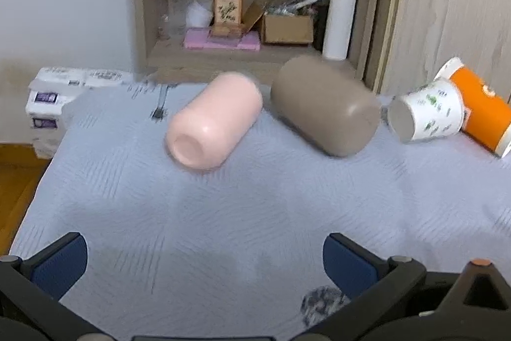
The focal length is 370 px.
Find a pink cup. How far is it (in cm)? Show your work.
Position in the image: (203, 133)
Edges: (190, 102), (239, 140)
Apparent size = √((239 - 190)² + (140 - 102)²) = 62 px
Actual size ≈ 5.7 cm
Depth = focal length · actual size / apparent size = 370 · 5.7 / 62 = 34.0 cm
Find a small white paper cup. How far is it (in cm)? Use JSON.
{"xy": [429, 113], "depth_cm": 35.8}
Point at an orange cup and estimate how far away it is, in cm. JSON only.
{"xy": [492, 122], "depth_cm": 36.0}
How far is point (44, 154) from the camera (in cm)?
102.0
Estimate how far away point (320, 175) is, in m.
0.343
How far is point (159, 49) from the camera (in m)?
0.829
